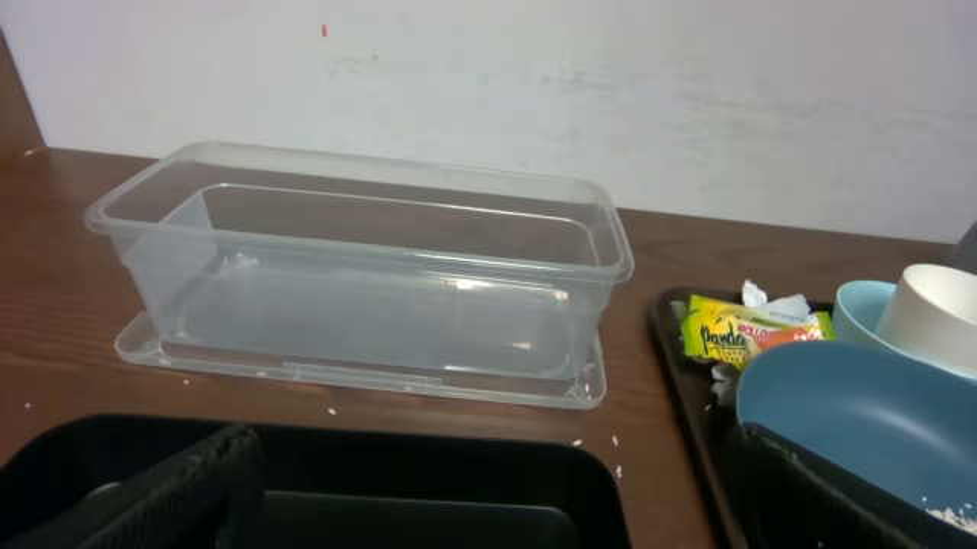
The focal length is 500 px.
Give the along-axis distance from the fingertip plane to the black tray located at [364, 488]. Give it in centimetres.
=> Around 11.0 cm
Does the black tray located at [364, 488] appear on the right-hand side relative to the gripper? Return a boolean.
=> False
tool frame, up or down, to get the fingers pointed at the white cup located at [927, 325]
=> Down
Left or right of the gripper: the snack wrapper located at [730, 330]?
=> Right
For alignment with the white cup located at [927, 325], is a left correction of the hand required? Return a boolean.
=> False
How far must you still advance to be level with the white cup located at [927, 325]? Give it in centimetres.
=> Around 20.4 cm
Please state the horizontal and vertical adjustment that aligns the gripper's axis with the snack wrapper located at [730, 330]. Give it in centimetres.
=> 16.9 cm right, 11.5 cm down
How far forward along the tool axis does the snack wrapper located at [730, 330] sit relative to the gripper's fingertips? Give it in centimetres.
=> Around 22.5 cm
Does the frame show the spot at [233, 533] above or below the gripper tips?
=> Below
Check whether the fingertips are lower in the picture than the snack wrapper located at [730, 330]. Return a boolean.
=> True
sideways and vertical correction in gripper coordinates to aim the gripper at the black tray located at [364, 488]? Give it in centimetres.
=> 6.5 cm left, 13.9 cm down
